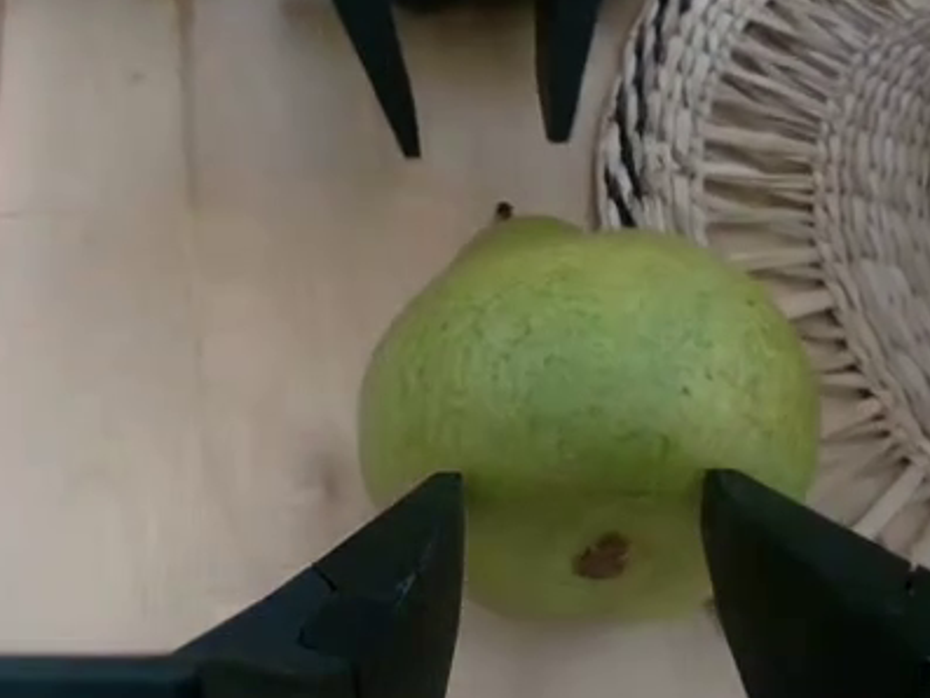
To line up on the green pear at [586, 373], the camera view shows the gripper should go up.
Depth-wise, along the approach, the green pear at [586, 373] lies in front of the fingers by 7 millimetres.
